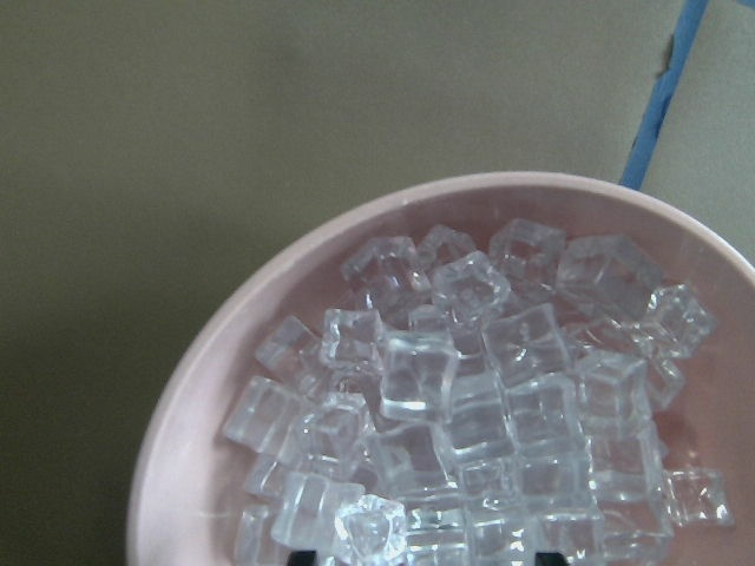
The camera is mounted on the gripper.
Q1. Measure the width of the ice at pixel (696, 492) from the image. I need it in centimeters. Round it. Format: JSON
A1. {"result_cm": 2}

